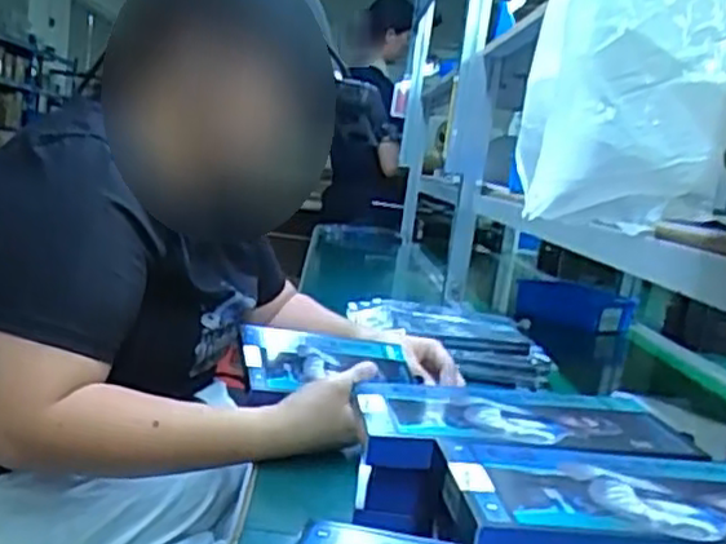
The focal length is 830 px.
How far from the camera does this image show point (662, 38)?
513mm

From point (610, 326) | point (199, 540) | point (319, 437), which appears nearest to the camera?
point (319, 437)

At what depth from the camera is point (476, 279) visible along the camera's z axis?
8.457ft

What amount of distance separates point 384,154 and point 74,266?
7.219 feet

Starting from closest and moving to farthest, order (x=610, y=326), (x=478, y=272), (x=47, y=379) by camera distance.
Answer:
1. (x=47, y=379)
2. (x=610, y=326)
3. (x=478, y=272)

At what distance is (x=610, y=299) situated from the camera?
1.498 m

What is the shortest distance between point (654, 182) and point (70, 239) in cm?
45.0

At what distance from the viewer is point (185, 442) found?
65.8 centimetres

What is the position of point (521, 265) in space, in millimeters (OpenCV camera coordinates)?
(481, -17, 2605)

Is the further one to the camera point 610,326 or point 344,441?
point 610,326

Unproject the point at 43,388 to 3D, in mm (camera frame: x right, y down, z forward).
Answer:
(-251, 91, 628)

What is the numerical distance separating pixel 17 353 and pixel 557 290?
43.73 inches

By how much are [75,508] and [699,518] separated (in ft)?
1.853

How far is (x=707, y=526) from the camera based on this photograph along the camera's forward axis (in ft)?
1.068

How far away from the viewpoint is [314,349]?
77.8 centimetres

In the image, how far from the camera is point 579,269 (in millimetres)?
2194

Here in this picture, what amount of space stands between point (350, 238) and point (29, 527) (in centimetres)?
201.1

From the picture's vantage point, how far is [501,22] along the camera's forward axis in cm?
161.9

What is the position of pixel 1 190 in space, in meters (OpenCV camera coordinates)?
(-0.304, -0.069, 0.682)

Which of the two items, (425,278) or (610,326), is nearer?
(610,326)

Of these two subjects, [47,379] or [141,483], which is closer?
[47,379]

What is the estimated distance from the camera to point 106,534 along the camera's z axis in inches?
28.41

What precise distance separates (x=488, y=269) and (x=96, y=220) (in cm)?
197.4
